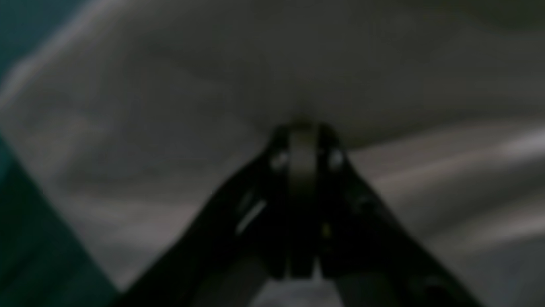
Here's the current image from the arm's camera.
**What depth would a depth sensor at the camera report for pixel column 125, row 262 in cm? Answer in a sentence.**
Its depth is about 13.9 cm.

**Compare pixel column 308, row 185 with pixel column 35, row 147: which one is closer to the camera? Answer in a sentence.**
Pixel column 308, row 185 is in front.

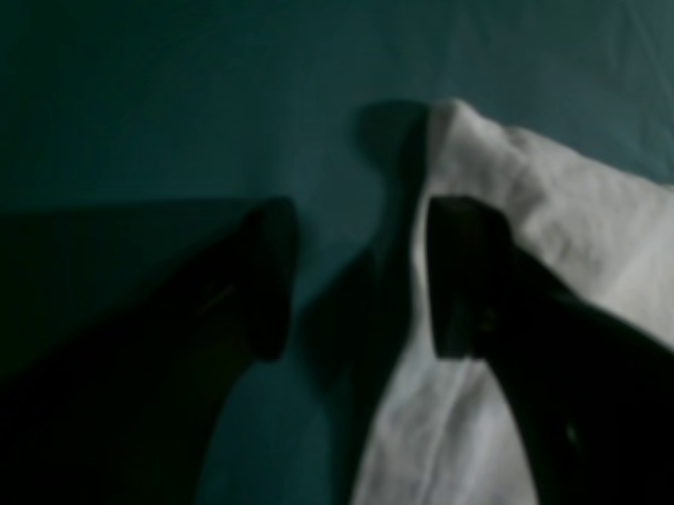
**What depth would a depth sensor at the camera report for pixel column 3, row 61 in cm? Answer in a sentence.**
Its depth is about 10.0 cm.

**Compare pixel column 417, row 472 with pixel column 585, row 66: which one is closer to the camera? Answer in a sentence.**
Pixel column 417, row 472 is in front.

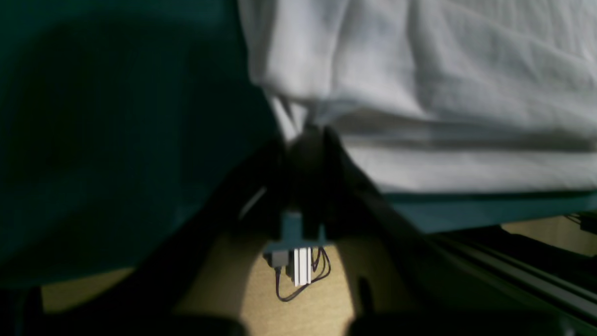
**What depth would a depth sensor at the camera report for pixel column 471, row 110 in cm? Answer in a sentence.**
Its depth is about 15.0 cm.

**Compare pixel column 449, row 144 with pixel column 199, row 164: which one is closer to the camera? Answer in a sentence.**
Pixel column 199, row 164 is in front.

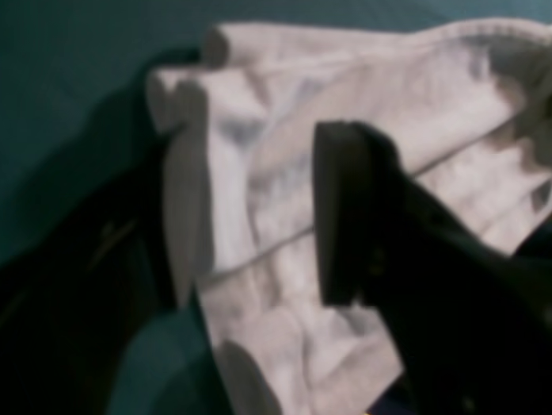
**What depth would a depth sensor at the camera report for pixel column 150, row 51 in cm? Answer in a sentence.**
Its depth is about 17.1 cm.

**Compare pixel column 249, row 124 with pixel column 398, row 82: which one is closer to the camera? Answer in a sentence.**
Pixel column 249, row 124 is in front.

